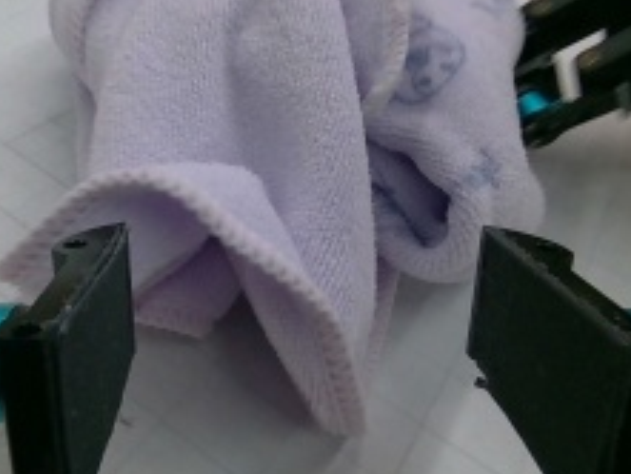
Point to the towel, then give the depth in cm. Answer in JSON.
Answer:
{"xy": [266, 184], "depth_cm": 13.4}

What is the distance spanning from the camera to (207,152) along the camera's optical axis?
132 mm

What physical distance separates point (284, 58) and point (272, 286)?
53 mm

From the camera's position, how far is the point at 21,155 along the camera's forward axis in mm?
179

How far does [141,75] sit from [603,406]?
10.6cm

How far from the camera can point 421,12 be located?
156mm

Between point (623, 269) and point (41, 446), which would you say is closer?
point (41, 446)

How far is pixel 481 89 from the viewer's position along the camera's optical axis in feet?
0.515

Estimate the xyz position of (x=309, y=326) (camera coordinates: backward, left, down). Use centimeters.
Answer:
(-11.6, 0.1, 1.7)

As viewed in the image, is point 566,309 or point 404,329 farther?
point 404,329

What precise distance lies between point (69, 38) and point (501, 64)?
0.116 meters

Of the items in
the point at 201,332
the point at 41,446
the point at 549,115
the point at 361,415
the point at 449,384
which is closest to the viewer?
the point at 41,446

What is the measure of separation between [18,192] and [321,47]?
95mm

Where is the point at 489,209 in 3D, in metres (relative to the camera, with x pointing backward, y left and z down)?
(-0.153, -0.041, -0.006)

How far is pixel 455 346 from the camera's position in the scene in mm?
176

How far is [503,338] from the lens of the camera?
0.317 feet

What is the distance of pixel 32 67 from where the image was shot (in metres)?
0.212

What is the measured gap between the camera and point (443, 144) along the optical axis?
0.492 ft
